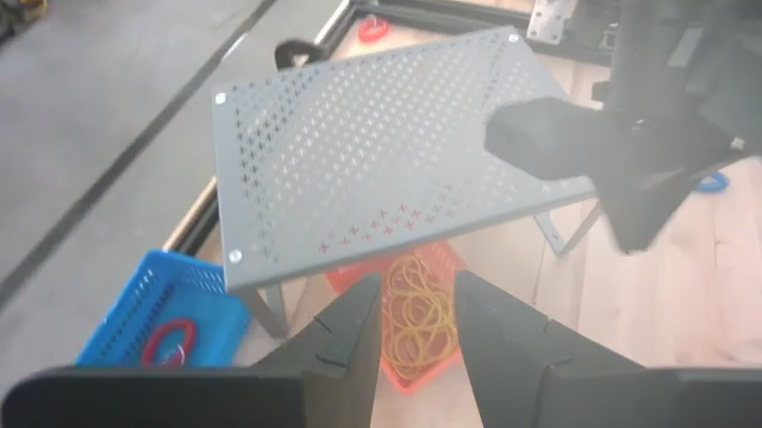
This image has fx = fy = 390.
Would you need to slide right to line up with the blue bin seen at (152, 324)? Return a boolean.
false

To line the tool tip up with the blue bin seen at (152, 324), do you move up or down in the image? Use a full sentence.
From the wrist cam's viewpoint, getting the tool on the blue bin seen at (152, 324) means going down.

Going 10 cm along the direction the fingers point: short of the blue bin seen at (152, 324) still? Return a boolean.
true

